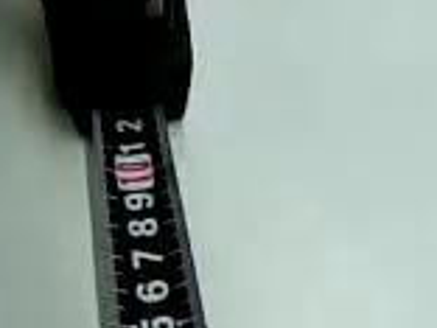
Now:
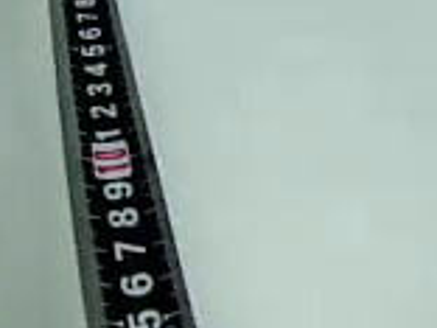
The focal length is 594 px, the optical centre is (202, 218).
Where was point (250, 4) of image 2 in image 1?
[378, 265]
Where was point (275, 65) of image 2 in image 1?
out of view
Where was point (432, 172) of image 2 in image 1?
out of view
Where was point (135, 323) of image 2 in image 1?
moved
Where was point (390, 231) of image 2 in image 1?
out of view
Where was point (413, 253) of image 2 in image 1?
out of view
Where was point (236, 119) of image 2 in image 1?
out of view
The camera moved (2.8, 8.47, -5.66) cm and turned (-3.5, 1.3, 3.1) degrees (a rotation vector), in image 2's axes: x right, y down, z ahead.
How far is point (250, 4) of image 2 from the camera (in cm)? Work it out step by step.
Same point in image 1: (378, 265)
Lens distortion: too large to triangulate
Estimated depth ~ 22.2 cm
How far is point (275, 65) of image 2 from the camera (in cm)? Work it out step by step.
Same point in image 1: out of view, so can't triangulate
Estimated depth ~ 20.2 cm
